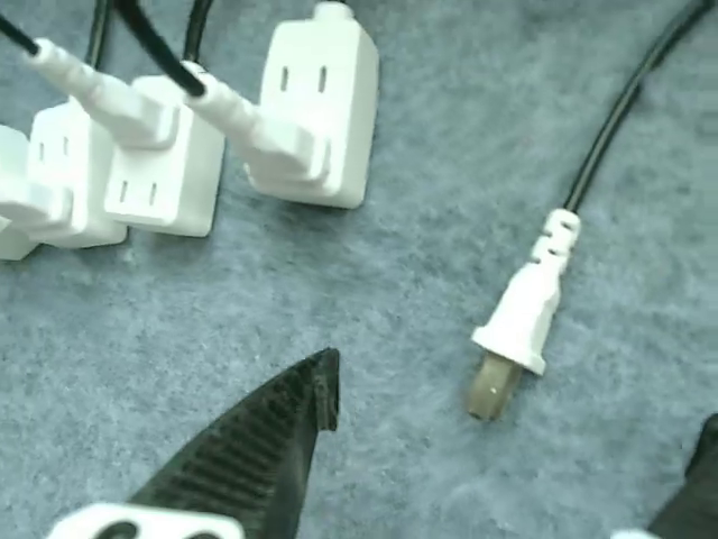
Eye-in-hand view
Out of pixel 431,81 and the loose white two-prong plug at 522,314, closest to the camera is the loose white two-prong plug at 522,314.
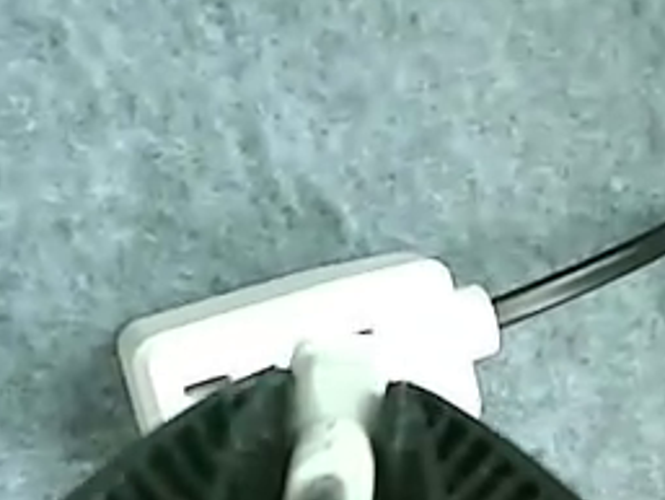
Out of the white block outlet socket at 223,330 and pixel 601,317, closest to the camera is the white block outlet socket at 223,330.
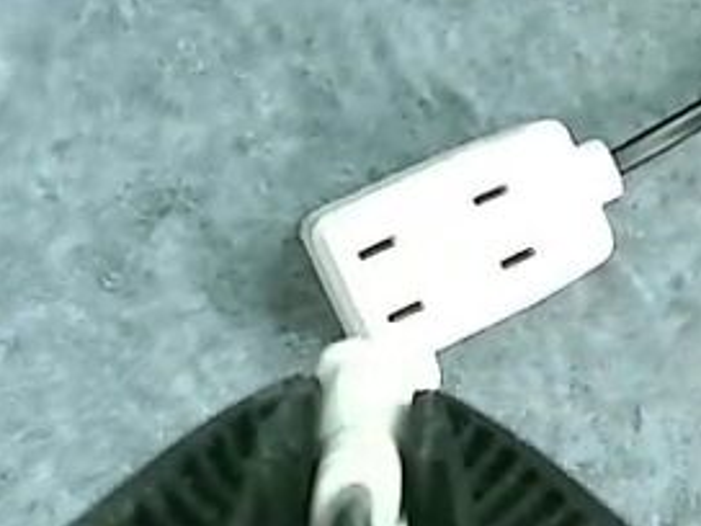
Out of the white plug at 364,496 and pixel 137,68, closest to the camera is the white plug at 364,496.
